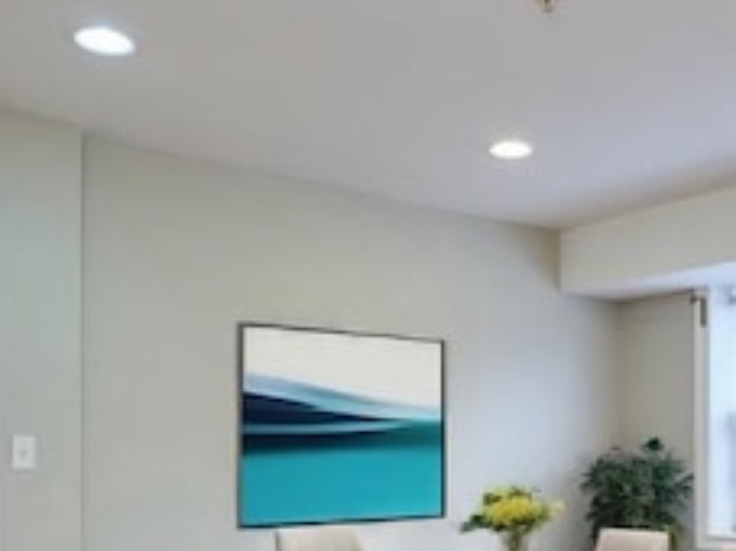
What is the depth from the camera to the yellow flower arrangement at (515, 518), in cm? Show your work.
Edges: (467, 515), (557, 515)
True size parallel to the image plane: about 27.2 cm
Apparent size = 557 - 467 = 90 px
Focal length: about 960 px
Distance = focal length * true size / apparent size = 960 * 27.2 / 90 = 290.1 cm
